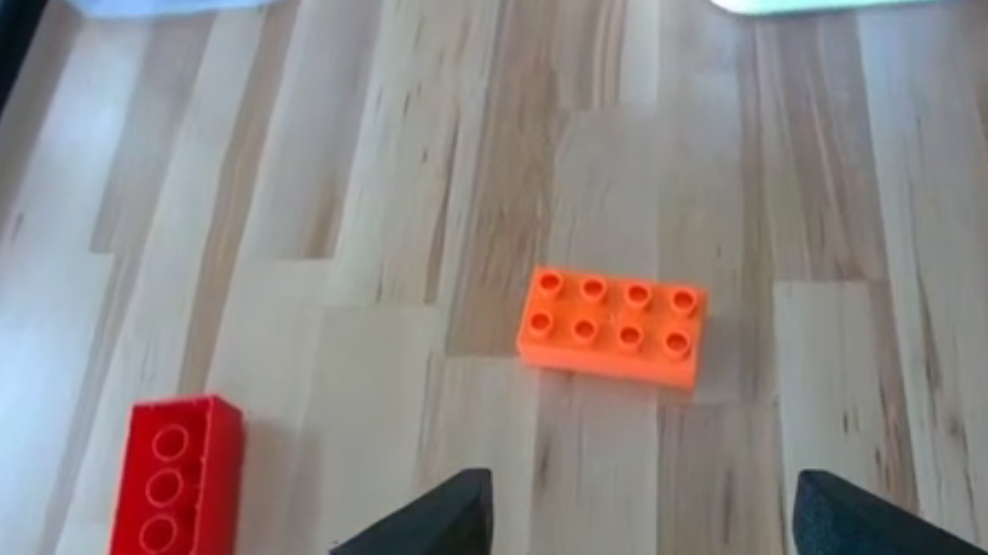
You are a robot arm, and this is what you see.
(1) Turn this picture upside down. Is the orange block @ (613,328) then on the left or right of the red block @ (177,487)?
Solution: Left
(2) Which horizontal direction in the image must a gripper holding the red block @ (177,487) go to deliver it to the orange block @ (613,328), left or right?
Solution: Right
